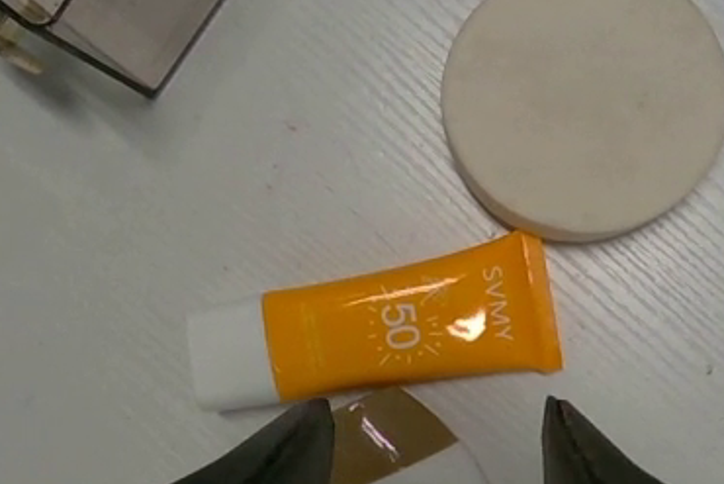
**If a strip of tape covers one side edge of the picture far enough to hide the white cap at x=229, y=365 but not the orange sunscreen tube, which edge is it on: right or left?**
left

**Sweeping your eyes across this photo in one direction, from which side, left or right, should you start so that the white cap at x=229, y=365 is seen before the orange sunscreen tube?**
left

